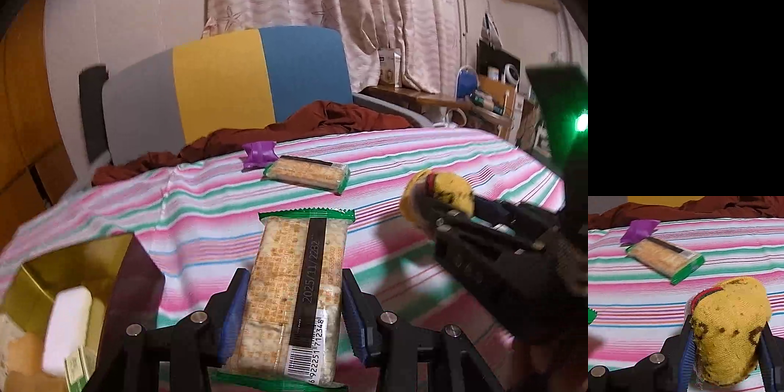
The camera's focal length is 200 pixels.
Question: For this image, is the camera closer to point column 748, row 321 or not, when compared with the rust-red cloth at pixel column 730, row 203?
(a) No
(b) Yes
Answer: (b)

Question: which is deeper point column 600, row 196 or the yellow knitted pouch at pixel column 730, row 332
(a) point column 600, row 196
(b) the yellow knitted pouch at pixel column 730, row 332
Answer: (a)

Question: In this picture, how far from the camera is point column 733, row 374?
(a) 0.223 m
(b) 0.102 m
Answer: (b)

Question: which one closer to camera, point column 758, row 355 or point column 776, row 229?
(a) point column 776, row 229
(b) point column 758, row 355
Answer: (b)

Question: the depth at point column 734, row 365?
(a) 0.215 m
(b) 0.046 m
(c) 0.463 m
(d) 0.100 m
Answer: (d)

